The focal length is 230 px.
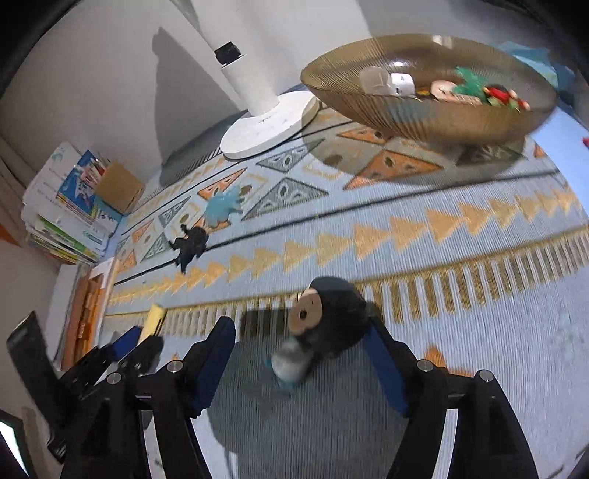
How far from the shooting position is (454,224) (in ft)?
0.402

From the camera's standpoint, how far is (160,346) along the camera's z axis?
18.6cm

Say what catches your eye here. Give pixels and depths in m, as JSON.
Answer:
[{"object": "ribbed amber bowl", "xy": [431, 111], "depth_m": 0.090}, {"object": "small dark-haired figurine", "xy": [317, 328], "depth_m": 0.101}]

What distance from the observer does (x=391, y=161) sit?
16.9 cm

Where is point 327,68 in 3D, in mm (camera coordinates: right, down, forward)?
(37, -232, 200)

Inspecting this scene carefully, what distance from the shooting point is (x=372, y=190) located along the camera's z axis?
0.163 meters

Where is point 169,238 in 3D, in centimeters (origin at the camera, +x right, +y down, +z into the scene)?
(-17.0, -3.0, 26.9)

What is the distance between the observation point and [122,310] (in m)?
0.255

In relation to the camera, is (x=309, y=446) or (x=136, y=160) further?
(x=136, y=160)

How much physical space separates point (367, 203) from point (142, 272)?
0.298 m

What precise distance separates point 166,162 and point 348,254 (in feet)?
1.668

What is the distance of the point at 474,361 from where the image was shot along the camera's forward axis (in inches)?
3.32

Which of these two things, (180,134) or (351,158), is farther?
(180,134)

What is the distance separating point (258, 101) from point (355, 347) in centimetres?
33.6

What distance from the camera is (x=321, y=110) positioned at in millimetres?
258

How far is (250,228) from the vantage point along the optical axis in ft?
0.665

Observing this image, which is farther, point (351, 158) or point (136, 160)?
point (136, 160)

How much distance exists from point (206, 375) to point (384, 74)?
317mm
